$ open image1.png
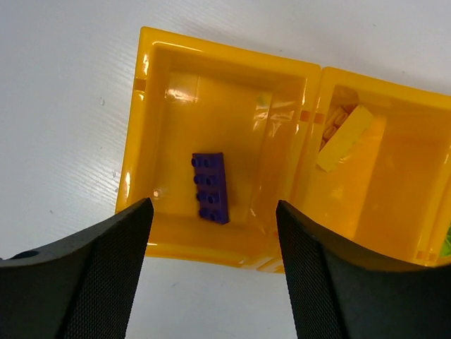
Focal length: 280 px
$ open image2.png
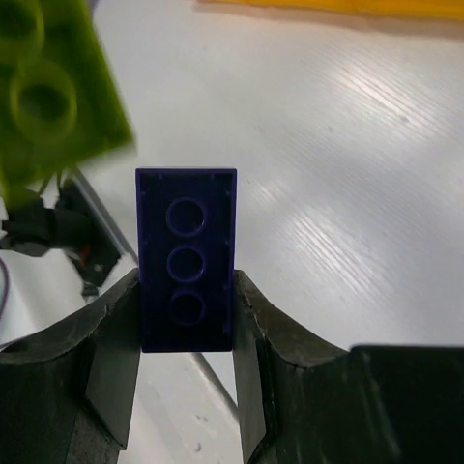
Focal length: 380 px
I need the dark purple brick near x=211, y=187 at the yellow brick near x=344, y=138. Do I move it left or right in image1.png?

Right.

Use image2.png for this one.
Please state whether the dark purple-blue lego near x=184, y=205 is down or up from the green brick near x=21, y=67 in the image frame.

Down.

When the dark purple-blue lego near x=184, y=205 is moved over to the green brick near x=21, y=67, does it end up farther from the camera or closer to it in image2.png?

Closer.

